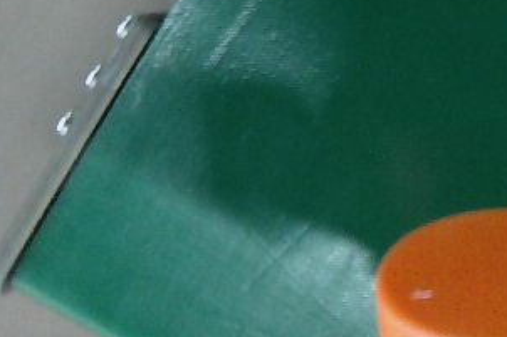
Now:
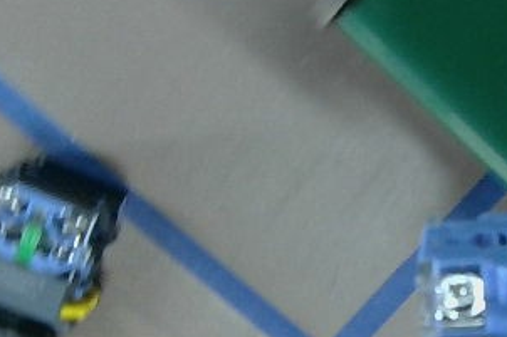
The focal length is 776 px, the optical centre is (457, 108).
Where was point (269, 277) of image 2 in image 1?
out of view
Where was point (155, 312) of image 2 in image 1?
out of view
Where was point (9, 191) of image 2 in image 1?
out of view
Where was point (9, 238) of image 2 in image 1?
out of view
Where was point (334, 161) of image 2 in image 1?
out of view
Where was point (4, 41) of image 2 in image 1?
out of view
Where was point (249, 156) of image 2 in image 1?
out of view
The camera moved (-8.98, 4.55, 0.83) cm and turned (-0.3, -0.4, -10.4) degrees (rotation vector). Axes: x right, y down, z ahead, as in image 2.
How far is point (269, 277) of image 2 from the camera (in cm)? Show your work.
In image 1: out of view, so can't triangulate
Depth ≈ 27.2 cm
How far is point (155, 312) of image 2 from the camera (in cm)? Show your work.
In image 1: out of view, so can't triangulate
Depth ≈ 27.4 cm
